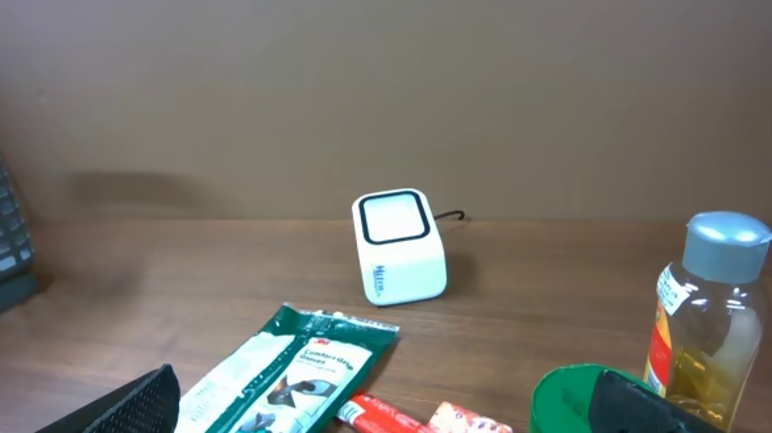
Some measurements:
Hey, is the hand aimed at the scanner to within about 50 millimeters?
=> no
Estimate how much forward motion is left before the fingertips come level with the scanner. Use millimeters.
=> 325
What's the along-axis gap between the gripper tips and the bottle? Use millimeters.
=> 106
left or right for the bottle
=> right
